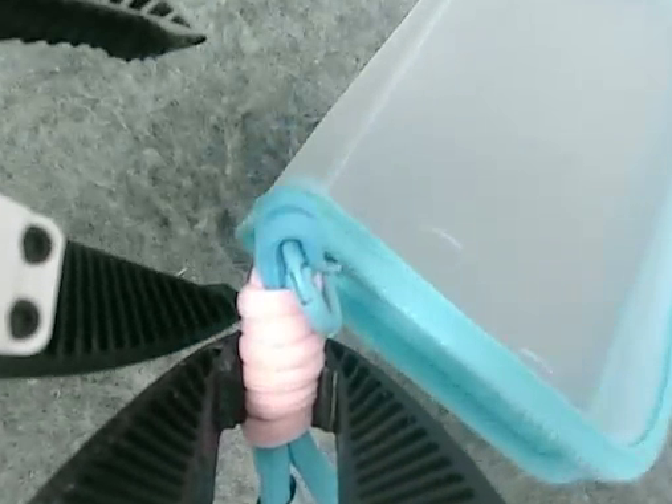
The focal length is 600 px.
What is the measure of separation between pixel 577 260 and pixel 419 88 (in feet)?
0.31

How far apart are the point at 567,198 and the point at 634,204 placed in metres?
0.03

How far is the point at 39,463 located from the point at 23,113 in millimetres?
120

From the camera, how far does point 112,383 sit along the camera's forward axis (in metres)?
0.20

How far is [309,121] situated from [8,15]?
11.9 cm

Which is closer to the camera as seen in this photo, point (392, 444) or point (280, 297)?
point (392, 444)

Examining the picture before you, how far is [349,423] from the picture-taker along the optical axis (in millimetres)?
106

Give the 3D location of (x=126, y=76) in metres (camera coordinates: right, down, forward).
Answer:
(-0.075, -0.063, 0.213)

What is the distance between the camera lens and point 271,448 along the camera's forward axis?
0.12 m

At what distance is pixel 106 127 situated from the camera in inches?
8.26

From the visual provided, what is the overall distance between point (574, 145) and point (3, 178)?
0.710 ft

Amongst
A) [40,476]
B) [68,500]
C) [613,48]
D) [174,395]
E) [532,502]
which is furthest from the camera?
[613,48]

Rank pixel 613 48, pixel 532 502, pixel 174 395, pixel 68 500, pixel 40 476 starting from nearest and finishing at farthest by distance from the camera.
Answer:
pixel 68 500
pixel 174 395
pixel 40 476
pixel 532 502
pixel 613 48

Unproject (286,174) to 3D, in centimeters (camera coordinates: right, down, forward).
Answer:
(-1.8, -2.9, 22.2)

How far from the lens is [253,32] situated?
223 mm

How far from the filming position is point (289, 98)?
0.735 ft

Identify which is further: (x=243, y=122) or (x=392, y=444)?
(x=243, y=122)

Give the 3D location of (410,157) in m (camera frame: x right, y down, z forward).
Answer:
(0.029, -0.037, 0.233)

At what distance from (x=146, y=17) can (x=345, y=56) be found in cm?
10.6

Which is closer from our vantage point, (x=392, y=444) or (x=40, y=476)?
(x=392, y=444)

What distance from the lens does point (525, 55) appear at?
0.25m

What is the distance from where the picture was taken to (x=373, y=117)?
231 mm

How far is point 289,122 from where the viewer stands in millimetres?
223
